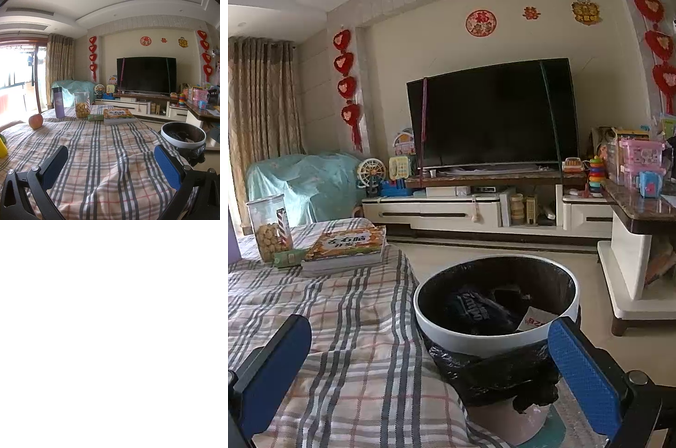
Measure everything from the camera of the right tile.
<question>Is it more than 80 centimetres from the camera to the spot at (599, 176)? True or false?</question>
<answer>true</answer>
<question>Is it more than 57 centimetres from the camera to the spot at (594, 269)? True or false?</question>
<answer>true</answer>
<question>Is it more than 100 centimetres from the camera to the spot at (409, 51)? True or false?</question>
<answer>true</answer>
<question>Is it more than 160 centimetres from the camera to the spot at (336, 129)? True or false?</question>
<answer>true</answer>
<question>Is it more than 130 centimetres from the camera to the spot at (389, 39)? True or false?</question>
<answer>true</answer>
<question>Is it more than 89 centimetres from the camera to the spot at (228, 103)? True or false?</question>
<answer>true</answer>
